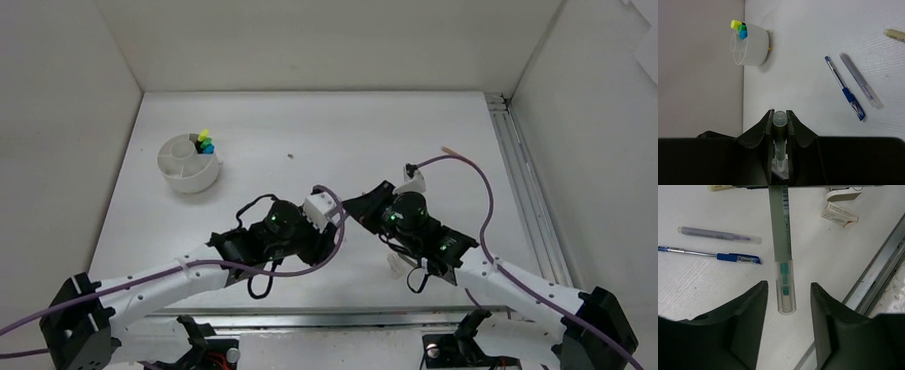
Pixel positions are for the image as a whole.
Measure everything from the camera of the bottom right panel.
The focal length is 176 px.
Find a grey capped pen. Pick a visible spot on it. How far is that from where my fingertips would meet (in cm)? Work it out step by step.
Where the fingertips would meet: pixel (788, 285), depth ≈ 14.9 cm
Grey capped pen: pixel (720, 235), depth ≈ 26.3 cm
Forward = object depth - fingertip depth = 26.3 - 14.9 = 11.4 cm
Right of the fingertips ≈ -10.6 cm
Down from the fingertips ≈ -6.1 cm
Straight-line distance = sqrt(forward^2 + right^2 + down^2) = sqrt(11.4^2 + (-10.6)^2 + (-6.1)^2) = 16.7 cm
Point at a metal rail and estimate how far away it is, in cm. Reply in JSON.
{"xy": [886, 262], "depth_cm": 32.2}
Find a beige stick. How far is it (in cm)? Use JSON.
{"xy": [720, 185], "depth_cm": 27.3}
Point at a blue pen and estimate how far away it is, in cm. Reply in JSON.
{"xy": [711, 255], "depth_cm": 26.3}
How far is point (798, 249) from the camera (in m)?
0.288
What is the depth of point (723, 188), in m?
0.277
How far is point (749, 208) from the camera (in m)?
0.283
